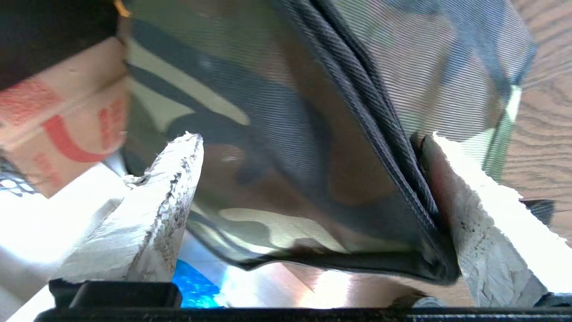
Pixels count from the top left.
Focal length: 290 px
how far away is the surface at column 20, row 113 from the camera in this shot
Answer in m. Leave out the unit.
0.374
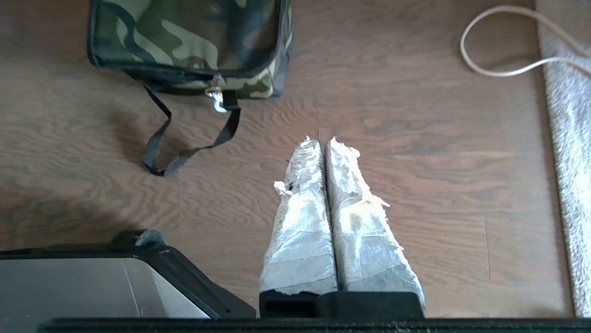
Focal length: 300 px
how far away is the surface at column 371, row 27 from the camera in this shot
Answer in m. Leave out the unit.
0.622
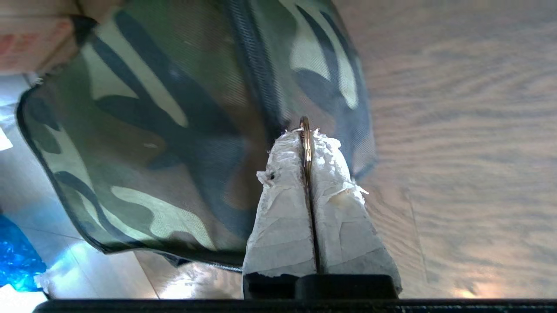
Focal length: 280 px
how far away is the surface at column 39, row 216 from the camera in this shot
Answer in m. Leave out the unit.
1.082
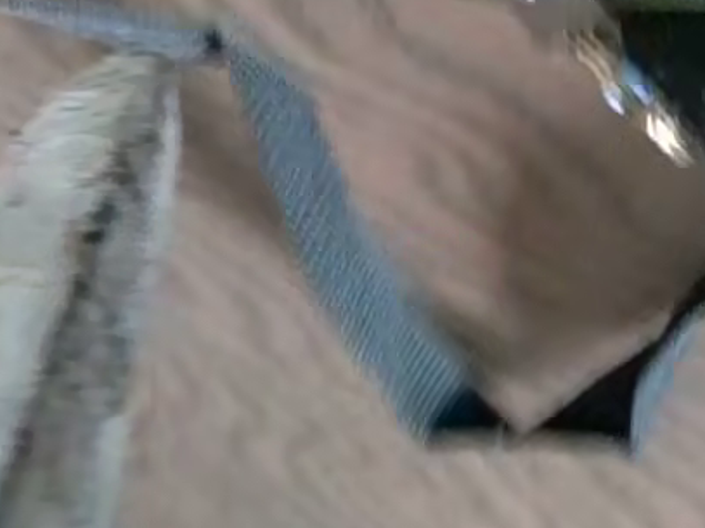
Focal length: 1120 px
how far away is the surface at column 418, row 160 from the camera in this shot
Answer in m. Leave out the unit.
0.307
